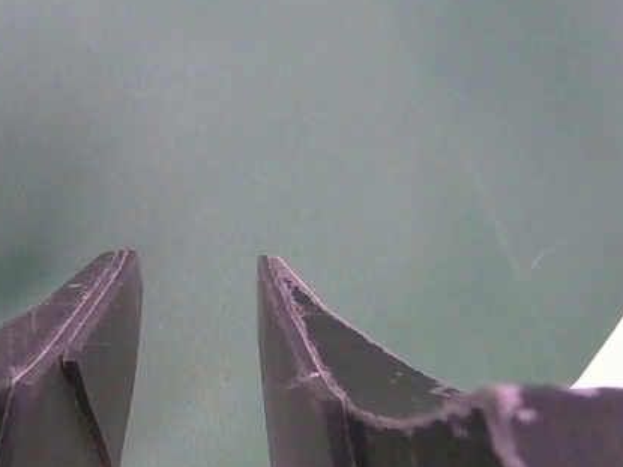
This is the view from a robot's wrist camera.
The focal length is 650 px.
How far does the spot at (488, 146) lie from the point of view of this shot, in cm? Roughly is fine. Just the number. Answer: 32
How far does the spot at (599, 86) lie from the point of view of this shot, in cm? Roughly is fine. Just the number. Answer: 37
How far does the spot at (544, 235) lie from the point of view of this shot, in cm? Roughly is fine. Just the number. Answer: 35
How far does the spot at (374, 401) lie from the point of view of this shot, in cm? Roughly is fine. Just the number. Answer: 7
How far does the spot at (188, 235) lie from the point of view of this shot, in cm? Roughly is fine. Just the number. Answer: 24
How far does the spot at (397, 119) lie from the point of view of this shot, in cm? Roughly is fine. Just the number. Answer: 29
